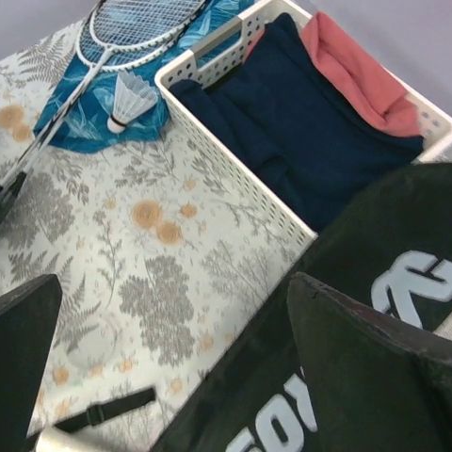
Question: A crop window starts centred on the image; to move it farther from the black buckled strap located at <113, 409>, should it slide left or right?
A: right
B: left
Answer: A

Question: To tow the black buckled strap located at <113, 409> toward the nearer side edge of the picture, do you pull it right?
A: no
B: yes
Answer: A

